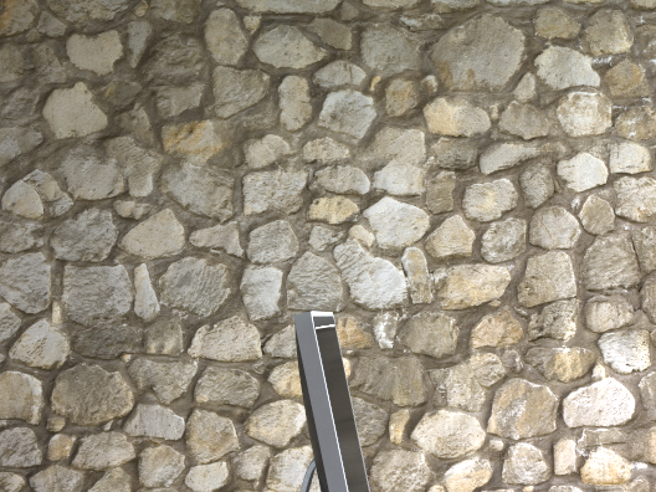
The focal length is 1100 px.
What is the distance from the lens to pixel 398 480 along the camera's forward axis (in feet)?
10.5

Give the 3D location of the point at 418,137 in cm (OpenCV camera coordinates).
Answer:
(27, -32, 325)

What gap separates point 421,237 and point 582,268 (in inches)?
19.1

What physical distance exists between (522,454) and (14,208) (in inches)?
65.2

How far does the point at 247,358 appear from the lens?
326 cm

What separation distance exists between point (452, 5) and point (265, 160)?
0.73 metres

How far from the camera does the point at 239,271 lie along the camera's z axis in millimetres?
3272

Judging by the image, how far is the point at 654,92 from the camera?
3.23m

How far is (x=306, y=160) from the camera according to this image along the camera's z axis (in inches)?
129

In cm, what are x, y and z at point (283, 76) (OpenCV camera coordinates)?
(-13, -51, 330)

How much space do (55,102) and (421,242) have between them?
3.81 feet

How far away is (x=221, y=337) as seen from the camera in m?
3.25

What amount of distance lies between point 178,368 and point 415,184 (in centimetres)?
88

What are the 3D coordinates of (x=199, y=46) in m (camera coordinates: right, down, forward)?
(-0.38, -0.60, 3.32)

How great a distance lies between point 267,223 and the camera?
327cm

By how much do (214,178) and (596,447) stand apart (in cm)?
137

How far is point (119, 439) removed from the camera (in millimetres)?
3256

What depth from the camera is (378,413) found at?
3.22 metres
